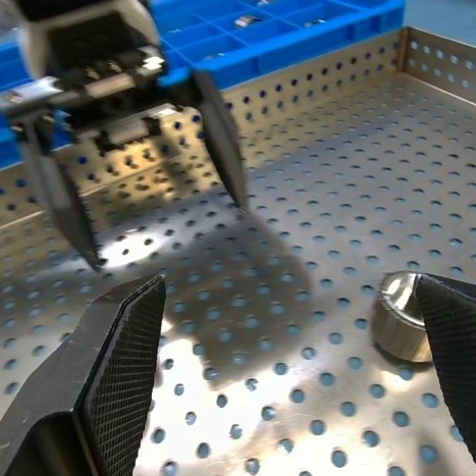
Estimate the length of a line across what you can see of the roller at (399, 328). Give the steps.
True size: about 3.7 cm
Endpoints: (392, 274), (404, 361)
Apparent size = sqrt((404 - 392)^2 + (361 - 274)^2) = 88 px
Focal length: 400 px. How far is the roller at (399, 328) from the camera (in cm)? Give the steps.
Depth = focal length * true size / apparent size = 400 * 3.7 / 88 = 16.8 cm
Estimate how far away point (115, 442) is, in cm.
6.6
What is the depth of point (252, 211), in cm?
25.9
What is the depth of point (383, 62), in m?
0.347
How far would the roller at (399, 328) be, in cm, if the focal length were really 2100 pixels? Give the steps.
Depth = focal length * true size / apparent size = 2100 * 3.7 / 88 = 88.3 cm
